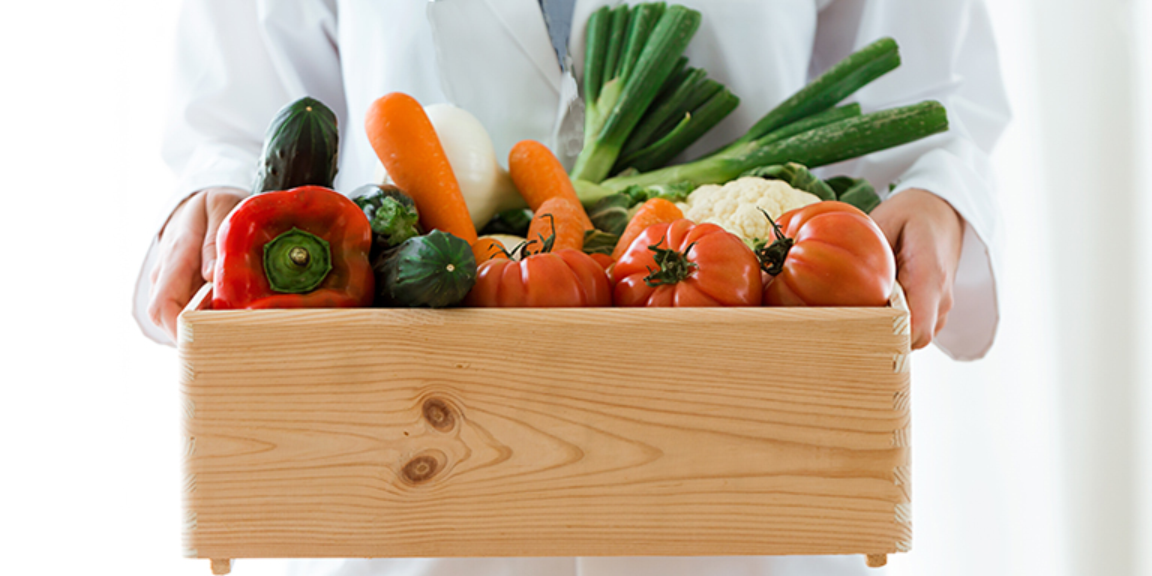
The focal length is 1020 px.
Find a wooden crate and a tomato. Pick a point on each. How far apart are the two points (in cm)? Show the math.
Wooden crate: at (545, 434), depth ~ 53.3 cm
Tomato: at (687, 267), depth ~ 55.8 cm
Gap in the image plane ~ 11.7 cm
Depth gap = 55.8 - 53.3 = 2.5 cm
Distance = sqrt(gap in the image plane**2 + depth gap**2) = sqrt(11.7**2 + 2.5**2) = 12.0 cm
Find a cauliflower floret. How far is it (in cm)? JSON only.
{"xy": [744, 204], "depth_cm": 71.8}
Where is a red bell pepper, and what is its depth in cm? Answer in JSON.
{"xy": [294, 252], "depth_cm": 54.1}
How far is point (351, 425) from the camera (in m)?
0.529
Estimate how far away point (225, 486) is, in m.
0.537
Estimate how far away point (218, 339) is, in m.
0.521
